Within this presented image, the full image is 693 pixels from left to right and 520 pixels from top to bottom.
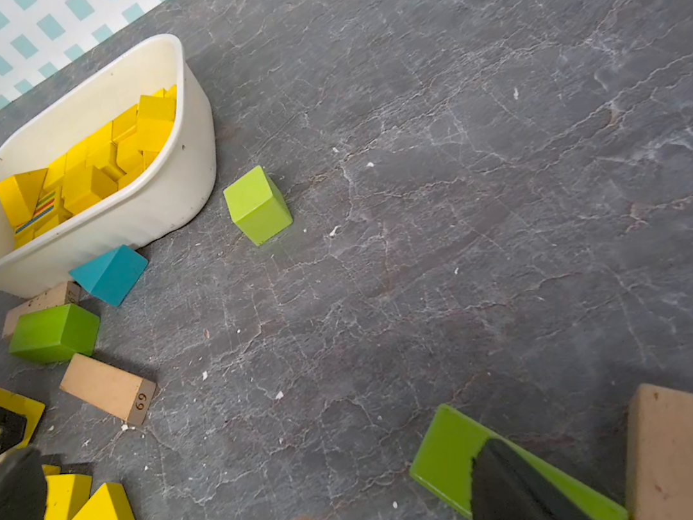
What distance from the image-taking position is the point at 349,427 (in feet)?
0.713

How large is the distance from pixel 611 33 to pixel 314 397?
0.802 ft

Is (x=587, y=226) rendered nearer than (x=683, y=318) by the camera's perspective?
No

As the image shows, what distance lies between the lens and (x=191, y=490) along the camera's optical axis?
8.99 inches

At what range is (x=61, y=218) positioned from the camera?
1.109ft

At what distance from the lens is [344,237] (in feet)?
0.867

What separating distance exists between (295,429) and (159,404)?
0.096 metres

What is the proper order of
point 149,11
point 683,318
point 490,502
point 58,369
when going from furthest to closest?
point 149,11
point 58,369
point 683,318
point 490,502

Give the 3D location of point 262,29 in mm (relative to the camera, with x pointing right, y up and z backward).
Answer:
(-82, 208, -397)

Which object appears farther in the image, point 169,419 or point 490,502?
point 169,419

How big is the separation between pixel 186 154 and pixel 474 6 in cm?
21.7

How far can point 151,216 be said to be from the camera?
284mm

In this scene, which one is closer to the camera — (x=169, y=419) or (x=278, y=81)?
(x=169, y=419)

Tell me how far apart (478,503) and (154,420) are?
0.211 m

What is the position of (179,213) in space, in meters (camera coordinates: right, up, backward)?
(-0.123, 0.031, -0.294)

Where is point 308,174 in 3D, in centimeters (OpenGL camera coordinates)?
(-2.9, 5.6, -29.6)

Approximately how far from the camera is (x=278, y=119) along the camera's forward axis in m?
0.330

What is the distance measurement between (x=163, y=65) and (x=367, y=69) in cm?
17.7

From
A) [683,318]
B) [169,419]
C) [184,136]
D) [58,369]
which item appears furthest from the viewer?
[58,369]

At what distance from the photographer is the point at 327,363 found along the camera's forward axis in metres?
0.234

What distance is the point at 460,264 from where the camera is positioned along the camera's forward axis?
23.6 centimetres

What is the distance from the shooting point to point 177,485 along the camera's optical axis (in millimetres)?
231

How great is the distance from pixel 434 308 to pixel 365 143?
4.55 inches
